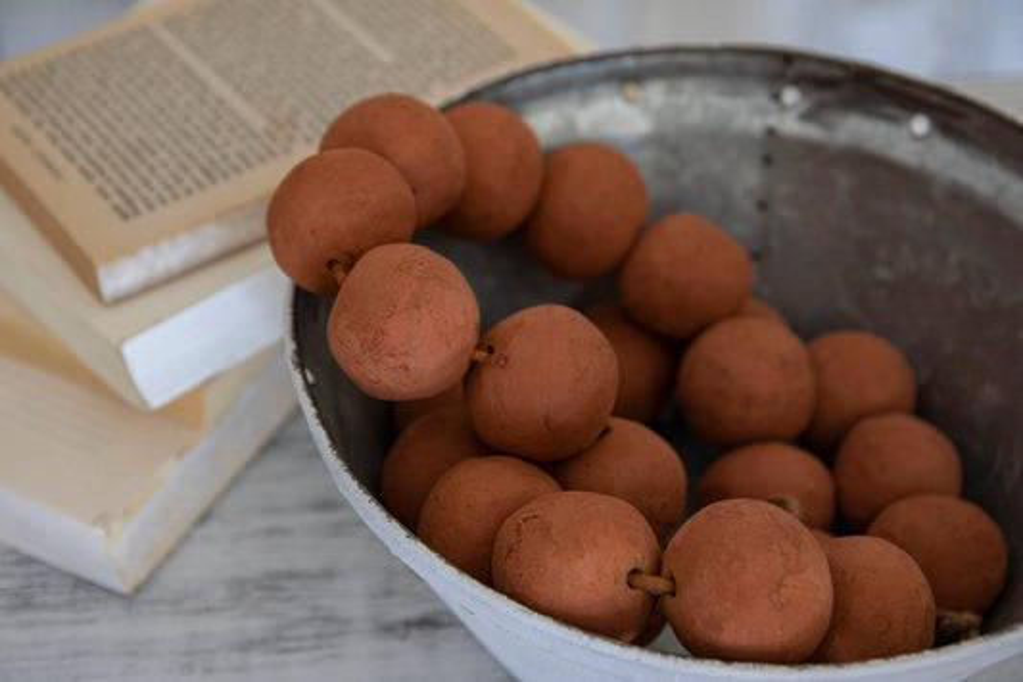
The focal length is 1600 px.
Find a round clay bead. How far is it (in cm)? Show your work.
Pixel: (747, 584)
Opposite edges: (676, 533), (822, 638)
Size in pixels = sqrt((822 - 676)^2 + (638 - 533)^2) = 180 px
Actual size ≈ 4.4 cm
Distance = focal length * actual size / size in pixels = 1600 * 4.4 / 180 = 39.1 cm
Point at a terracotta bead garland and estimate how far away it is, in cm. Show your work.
Pixel: (572, 394)
Opposite edges: (290, 175), (970, 631)
Size in pixels = sqrt((970 - 290)^2 + (631 - 175)^2) = 819 px
Actual size ≈ 23.2 cm
Distance = focal length * actual size / size in pixels = 1600 * 23.2 / 819 = 45.3 cm
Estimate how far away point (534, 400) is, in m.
0.436
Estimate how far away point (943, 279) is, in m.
0.550
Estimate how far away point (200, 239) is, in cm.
55.3
